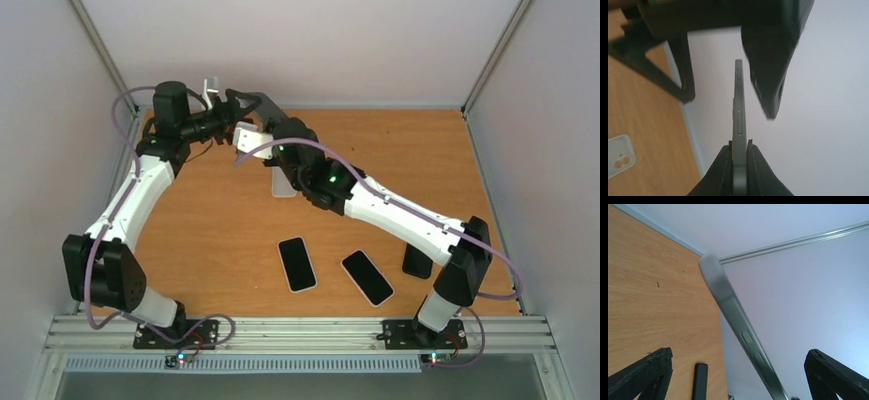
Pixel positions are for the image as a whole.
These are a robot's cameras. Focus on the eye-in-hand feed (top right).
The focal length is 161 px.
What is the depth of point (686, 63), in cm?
15.1
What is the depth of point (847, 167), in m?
0.43
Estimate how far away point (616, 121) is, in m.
0.37
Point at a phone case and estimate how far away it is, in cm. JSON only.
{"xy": [620, 157], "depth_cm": 35.3}
